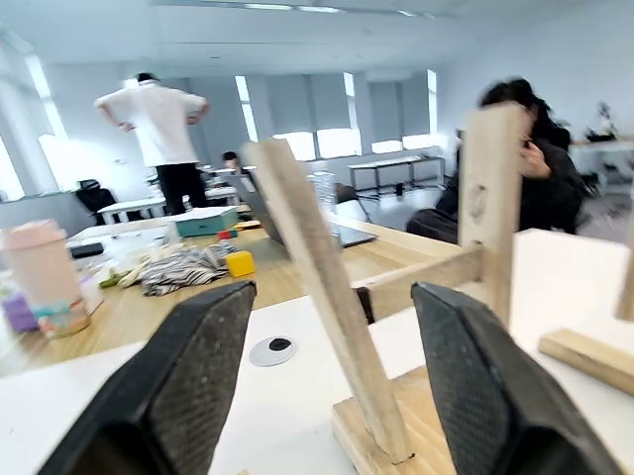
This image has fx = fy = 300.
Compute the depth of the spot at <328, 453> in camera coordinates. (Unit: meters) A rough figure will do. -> 0.23
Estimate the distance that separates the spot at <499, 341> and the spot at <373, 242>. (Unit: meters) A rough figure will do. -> 0.67
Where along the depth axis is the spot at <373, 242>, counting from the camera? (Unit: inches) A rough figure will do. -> 28
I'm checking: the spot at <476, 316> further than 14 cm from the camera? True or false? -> false
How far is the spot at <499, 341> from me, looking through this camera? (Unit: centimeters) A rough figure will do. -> 6
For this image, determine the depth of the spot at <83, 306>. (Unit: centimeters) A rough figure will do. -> 47
